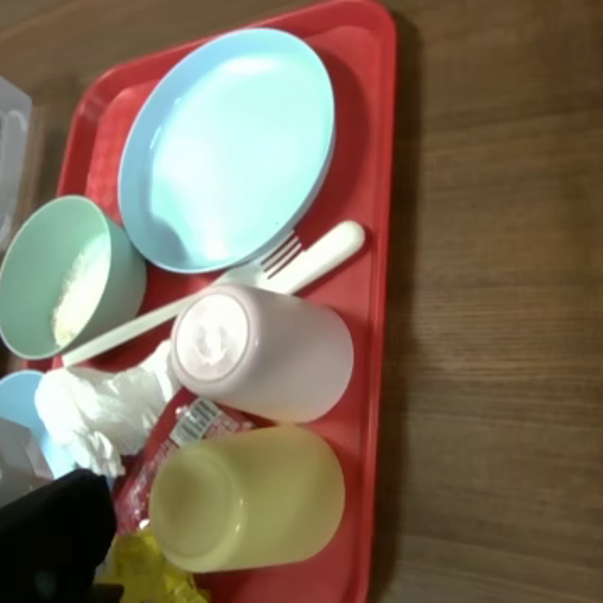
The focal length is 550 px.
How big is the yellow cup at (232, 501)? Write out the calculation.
Physical size ≈ 9.9 cm
Opposite edges: (150, 513), (342, 486)
Size in the image = sqrt((342 - 150)^2 + (513 - 486)^2) = 194 px
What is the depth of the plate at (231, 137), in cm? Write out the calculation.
Physical size ≈ 18.3 cm
Opposite edges: (170, 268), (287, 34)
Size in the image = sqrt((287 - 170)^2 + (268 - 34)^2) = 262 px
Depth = focal length * physical size / size in the image = 550 * 18.3 / 262 = 38.4 cm
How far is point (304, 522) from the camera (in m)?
0.271
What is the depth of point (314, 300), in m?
0.341
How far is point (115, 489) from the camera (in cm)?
33.6
